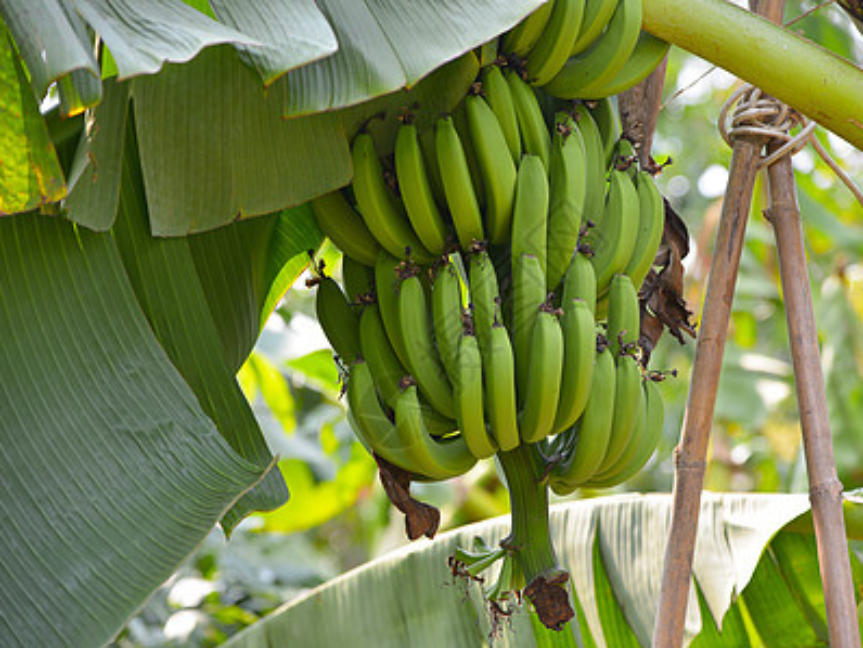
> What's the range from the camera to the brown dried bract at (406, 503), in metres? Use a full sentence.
The camera is separated from the brown dried bract at (406, 503) by 1.56 metres.
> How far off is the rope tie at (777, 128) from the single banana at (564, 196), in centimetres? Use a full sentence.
Measured in 3D, the distance from the single banana at (564, 196) to the rope tie at (777, 128) is 30 centimetres.
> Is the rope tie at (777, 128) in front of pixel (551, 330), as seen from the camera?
No
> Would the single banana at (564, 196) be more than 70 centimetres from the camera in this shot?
Yes
